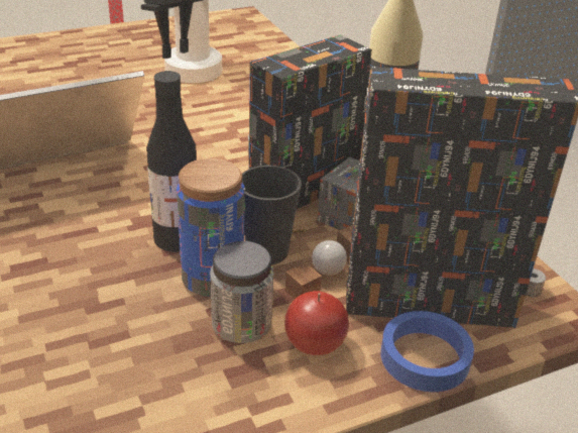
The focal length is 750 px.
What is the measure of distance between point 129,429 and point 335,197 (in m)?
0.407

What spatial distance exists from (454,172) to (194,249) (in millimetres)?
300

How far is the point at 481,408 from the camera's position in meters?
1.827

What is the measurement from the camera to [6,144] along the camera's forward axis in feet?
3.402

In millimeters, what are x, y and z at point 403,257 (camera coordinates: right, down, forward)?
(126, 45, 818)

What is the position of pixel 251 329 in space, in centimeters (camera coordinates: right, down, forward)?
(-4.1, 12.3, 81.1)

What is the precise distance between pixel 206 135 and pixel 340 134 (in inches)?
10.59

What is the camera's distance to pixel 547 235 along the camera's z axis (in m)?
2.415

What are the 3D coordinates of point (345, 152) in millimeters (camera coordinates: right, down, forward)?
(80, -90, 1052)

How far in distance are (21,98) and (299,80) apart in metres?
0.354

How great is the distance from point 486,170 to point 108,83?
515 millimetres

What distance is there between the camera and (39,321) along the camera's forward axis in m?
0.843

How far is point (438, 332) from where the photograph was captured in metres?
0.846

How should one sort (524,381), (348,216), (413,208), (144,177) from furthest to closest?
(144,177) → (348,216) → (524,381) → (413,208)

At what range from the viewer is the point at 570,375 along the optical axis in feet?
6.318

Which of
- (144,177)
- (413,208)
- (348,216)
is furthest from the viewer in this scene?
(144,177)

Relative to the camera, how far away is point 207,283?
868mm

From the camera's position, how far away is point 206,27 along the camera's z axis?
4.342 feet

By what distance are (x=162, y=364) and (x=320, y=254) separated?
0.233m

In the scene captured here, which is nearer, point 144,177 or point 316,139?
point 316,139

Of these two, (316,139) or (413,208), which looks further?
(316,139)

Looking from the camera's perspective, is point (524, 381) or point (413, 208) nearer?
point (413, 208)

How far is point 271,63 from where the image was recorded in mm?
935
